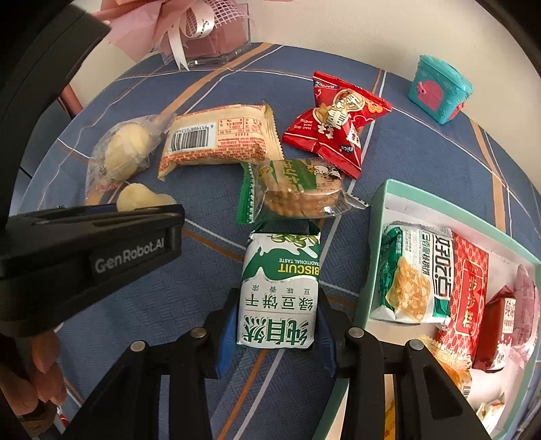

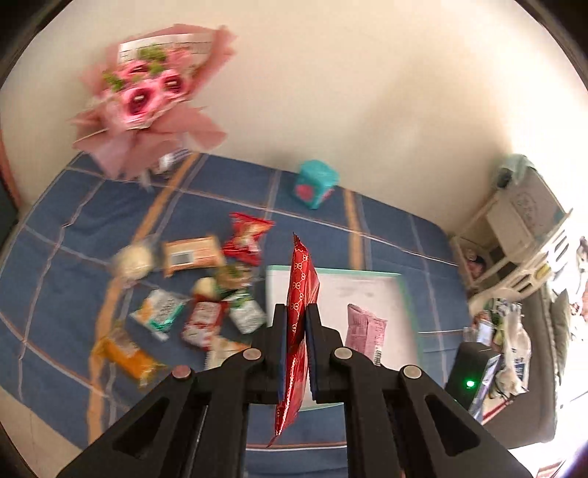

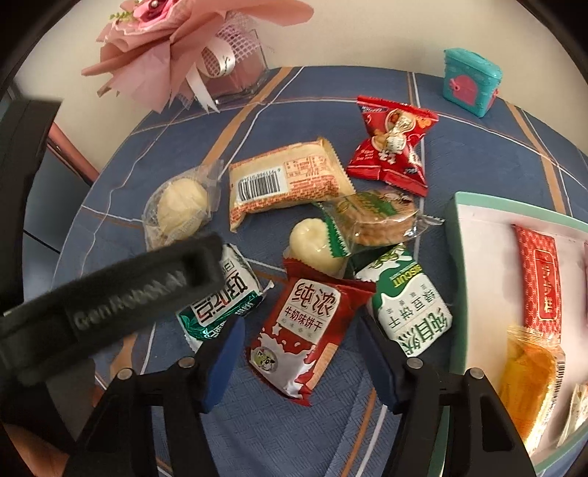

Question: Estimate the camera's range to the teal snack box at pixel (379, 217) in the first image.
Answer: 0.111 m.

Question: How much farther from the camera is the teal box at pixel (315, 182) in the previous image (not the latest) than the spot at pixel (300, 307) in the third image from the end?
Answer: 0.353 m.

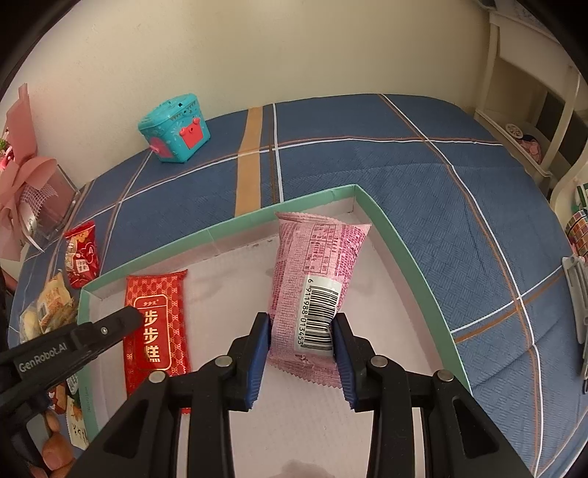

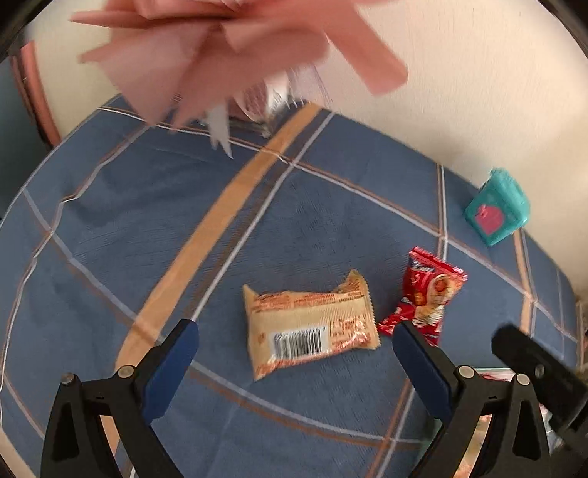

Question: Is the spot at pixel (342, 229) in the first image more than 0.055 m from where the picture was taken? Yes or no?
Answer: Yes.

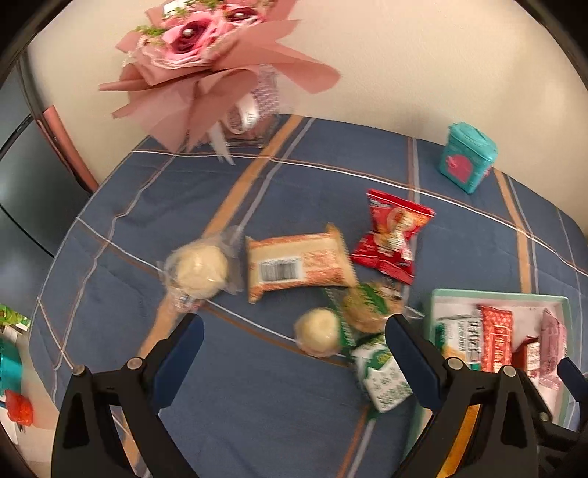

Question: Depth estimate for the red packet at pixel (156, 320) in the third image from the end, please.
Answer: 0.146 m.

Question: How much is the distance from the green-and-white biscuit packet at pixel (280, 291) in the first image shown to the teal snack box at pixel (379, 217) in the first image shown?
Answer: 0.071 m.

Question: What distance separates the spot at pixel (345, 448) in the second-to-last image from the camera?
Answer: 0.130 m.

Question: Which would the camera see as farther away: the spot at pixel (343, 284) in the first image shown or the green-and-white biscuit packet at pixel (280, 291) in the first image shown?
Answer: The spot at pixel (343, 284) in the first image shown.

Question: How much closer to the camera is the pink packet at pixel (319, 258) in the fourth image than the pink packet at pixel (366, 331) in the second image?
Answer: 0.115 m.

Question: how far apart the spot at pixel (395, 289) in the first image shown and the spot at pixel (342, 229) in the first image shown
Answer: 0.056 m.

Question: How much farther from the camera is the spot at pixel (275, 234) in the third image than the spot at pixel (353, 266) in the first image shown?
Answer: 0.048 m.

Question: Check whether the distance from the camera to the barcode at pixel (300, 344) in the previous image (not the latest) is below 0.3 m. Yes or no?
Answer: Yes.

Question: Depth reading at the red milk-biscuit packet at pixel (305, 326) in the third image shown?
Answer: 0.116 m.

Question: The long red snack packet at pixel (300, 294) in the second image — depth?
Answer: 0.110 m.

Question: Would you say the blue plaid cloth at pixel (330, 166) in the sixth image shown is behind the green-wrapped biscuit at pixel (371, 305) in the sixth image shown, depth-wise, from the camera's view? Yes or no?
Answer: Yes.

